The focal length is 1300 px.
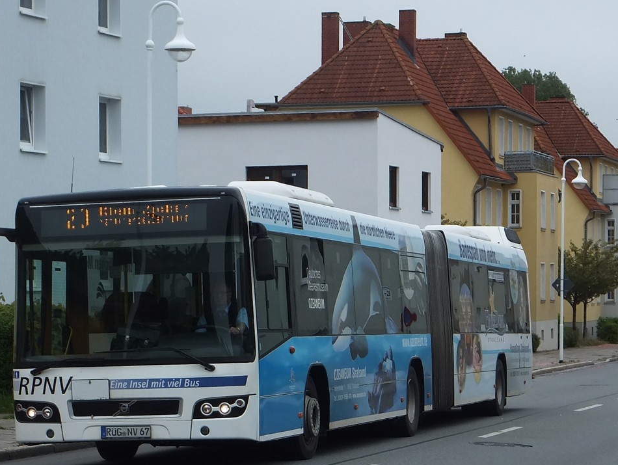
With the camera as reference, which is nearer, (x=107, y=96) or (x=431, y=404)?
(x=431, y=404)

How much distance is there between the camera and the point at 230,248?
1273cm

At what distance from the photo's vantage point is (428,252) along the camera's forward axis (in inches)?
770

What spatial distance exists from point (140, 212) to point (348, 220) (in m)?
3.91

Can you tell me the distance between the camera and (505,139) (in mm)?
62627

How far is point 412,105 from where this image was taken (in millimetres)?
55360

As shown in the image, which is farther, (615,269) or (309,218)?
(615,269)

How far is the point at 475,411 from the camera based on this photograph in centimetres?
2380

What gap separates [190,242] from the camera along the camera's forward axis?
12769 mm

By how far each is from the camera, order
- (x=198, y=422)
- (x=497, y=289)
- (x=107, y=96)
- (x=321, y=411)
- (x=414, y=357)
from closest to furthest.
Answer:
(x=198, y=422), (x=321, y=411), (x=414, y=357), (x=497, y=289), (x=107, y=96)

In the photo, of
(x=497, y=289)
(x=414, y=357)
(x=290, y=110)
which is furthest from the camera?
(x=290, y=110)

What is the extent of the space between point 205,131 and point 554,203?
28207 millimetres

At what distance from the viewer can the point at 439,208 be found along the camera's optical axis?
47.7 metres

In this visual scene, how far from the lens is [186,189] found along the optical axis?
512 inches

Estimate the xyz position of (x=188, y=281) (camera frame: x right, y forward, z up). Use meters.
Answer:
(-1.17, 12.68, -0.47)

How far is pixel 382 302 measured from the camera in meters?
17.1

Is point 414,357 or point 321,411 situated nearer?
point 321,411

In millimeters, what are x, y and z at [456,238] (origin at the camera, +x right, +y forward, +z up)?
(2380, 21041, -95)

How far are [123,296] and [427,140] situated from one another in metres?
33.8

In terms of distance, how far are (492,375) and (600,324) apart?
5332 cm

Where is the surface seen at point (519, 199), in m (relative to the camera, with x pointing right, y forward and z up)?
(9.98, 61.72, 1.54)

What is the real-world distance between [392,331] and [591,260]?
4756 centimetres

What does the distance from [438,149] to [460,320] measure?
88.9 ft
